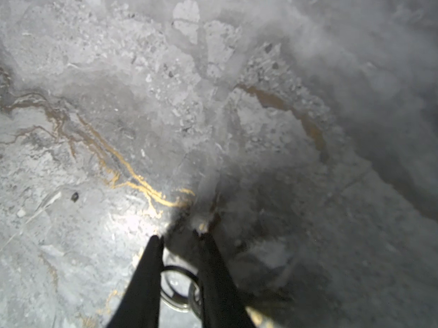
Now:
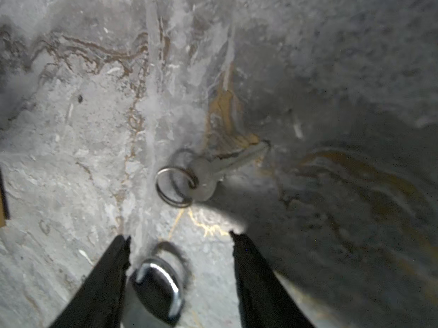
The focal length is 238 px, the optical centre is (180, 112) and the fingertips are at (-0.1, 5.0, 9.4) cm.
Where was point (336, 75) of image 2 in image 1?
out of view
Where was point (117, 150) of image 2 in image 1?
[105, 277]
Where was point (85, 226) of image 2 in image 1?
[25, 325]
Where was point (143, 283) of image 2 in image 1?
out of view
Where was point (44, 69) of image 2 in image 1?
[32, 129]
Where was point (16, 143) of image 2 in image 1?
out of view
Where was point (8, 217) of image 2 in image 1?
out of view
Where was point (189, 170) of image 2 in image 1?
out of view
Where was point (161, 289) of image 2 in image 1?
out of view
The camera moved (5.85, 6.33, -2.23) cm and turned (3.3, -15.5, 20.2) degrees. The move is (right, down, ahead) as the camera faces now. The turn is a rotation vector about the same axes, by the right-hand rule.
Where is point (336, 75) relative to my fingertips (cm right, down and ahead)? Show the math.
Match in image 1: out of view, so can't triangulate
Estimated depth ≈ 7.5 cm
Right of the camera = (x - centre x) · depth / focal length = (336 - 180) · 7.5 / 238 = 4.9 cm
Down from the camera = (y - centre y) · depth / focal length = (75 - 112) · 7.5 / 238 = -1.2 cm
From the fingertips = (right, down, depth) - fingertips = (4.9, -1.2, 7.5) - (-0.1, 5.0, 9.4) = (5.0, -6.2, -1.9) cm
Between the fingers? no
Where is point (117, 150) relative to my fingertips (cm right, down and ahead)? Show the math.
Match in image 1: (105, 277)
Lens distortion: small
Corrected for the turn = (105, 277) rotated by (-3.3, 15.5, -20.2) degrees = (233, 300)
Shift in y = 300 - 150 = 150 px
Pixels from centre = 300 - 112 = 188 px
Depth = (focal length · move down - pixels from centre · move ahead) / shift = (238 · 6.33 - 188 · (-2.23)) / 150 = (1506.54 - (-419.24)) / 150 = 1925.78 / 150 = 12.8 cm
Right of the camera ≈ -3.4 cm
Down from the camera ≈ 1.9 cm
From the fingertips = (right, down, depth) - fingertips = (-3.4, 1.9, 12.8) - (-0.1, 5.0, 9.4) = (-3.3, -3.1, 3.4) cm
Between the fingers? no
